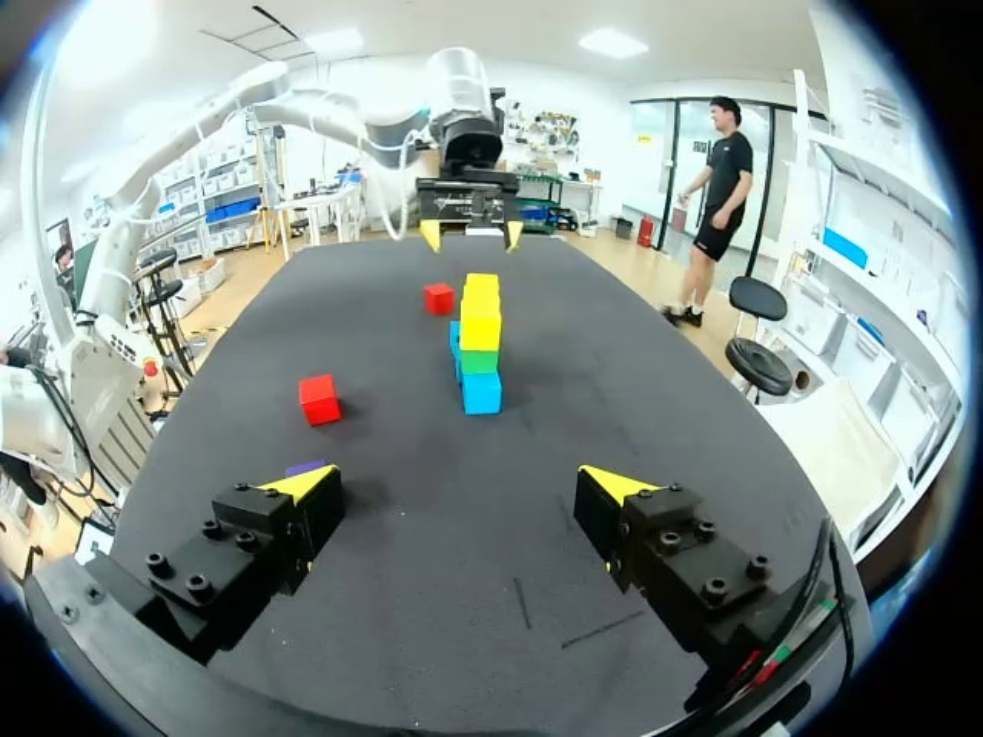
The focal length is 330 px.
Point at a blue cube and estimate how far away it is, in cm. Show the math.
Location: (483, 387)
Edges: (463, 393), (501, 393)
Span in pixels = 501 - 463 = 38 px
Real span: about 3.2 cm
Depth = focal length * real span / span in pixels = 330 * 3.2 / 38 = 27.8 cm
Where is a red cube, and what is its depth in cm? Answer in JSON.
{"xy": [318, 399], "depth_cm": 24.6}
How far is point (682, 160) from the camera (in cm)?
298.9
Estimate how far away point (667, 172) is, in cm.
330.4
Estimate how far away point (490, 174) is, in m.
0.371
